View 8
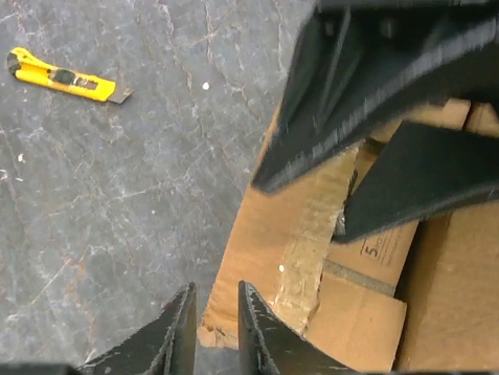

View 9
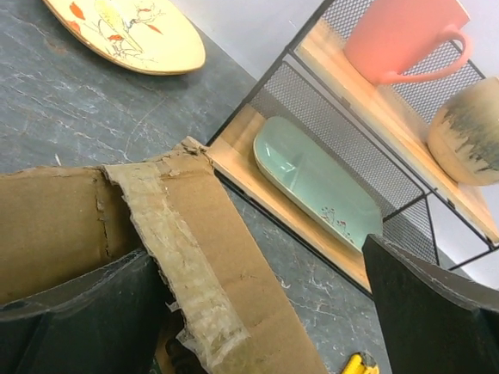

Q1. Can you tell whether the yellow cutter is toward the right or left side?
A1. right

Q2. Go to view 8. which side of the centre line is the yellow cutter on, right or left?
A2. left

